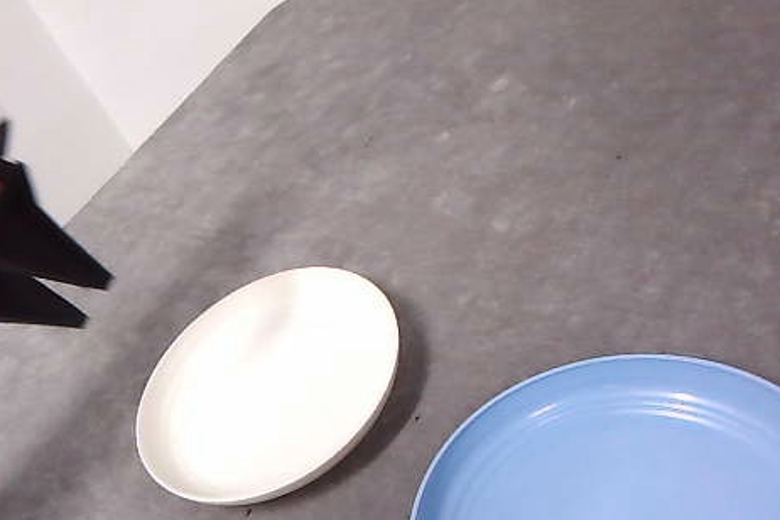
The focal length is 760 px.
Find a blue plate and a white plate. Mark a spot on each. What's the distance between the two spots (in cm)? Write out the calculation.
Blue plate: at (677, 456), depth ≈ 37.4 cm
White plate: at (272, 384), depth ≈ 53.9 cm
Difference in the image plane ≈ 20.5 cm
Depth difference = 53.9 - 37.4 = 16.5 cm
Total distance = sqrt(difference in the image plane^2 + depth difference^2) = sqrt(20.5^2 + 16.5^2) = 26.3 cm
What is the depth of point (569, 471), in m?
0.391
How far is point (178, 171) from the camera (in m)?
0.814
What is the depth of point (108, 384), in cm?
63.4
